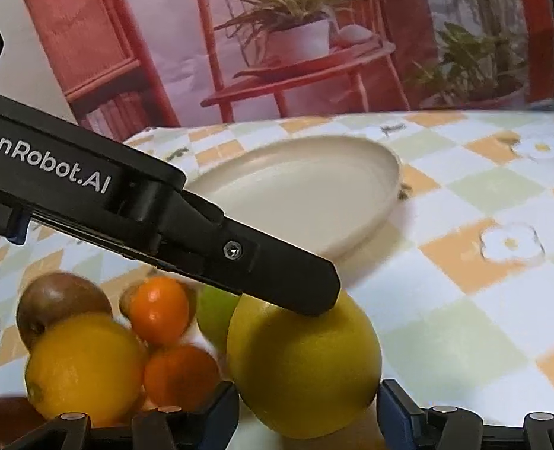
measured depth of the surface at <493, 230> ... 0.25 m
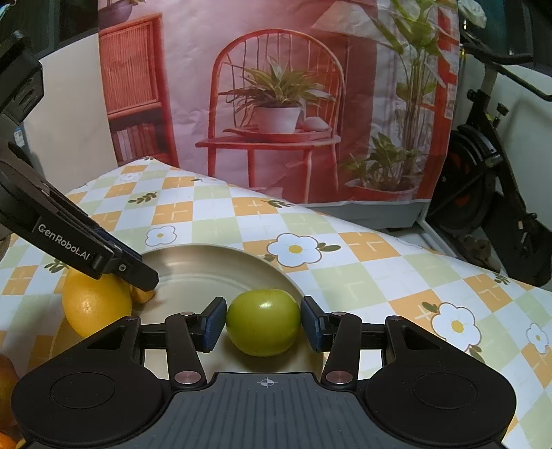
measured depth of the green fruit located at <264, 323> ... 0.13 m
